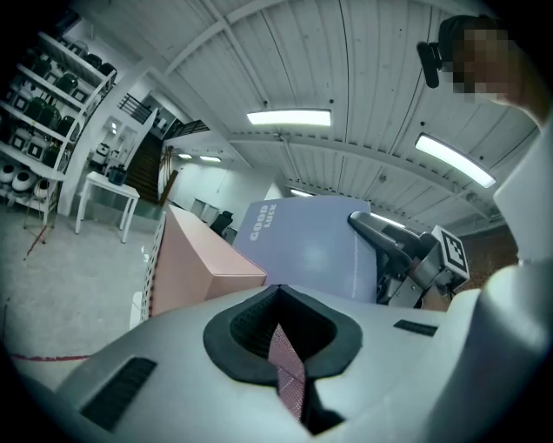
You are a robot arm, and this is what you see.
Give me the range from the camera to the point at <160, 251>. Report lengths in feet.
It's roughly 0.5 ft from the lens.
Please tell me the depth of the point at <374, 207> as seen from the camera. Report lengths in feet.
Looks like 10.5 ft.
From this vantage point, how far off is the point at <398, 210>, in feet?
Its depth is about 9.0 ft.
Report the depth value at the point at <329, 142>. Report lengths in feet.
The camera is 6.3 ft from the point at <329, 142>.
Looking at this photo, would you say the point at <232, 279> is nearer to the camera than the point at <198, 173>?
Yes
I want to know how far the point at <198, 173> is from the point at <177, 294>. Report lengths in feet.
Just about 18.8 ft.
